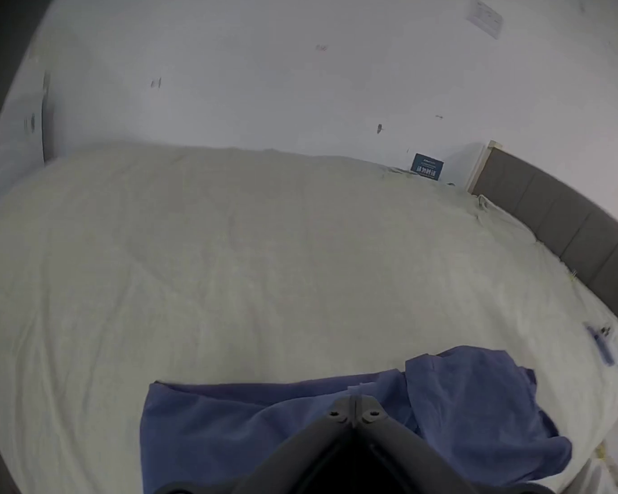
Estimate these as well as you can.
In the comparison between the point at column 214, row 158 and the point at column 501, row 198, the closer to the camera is the point at column 214, row 158.
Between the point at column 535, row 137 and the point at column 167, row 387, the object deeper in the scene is the point at column 535, row 137.
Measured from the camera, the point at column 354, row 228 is 50.6 cm away.
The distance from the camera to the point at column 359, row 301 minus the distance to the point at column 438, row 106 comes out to -66.8 cm.
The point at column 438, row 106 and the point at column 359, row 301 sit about 113.8 cm from each other.
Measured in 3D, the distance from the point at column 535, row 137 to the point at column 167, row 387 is 192.7 cm.
